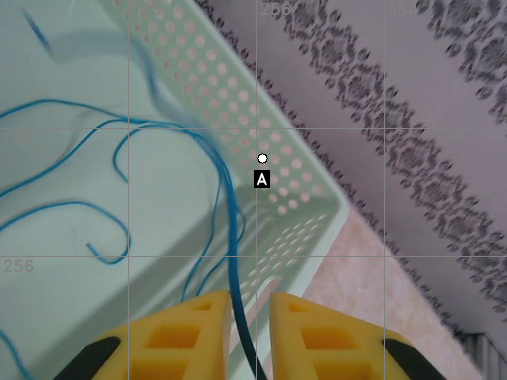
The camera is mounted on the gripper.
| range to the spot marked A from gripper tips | 8.1 inches |
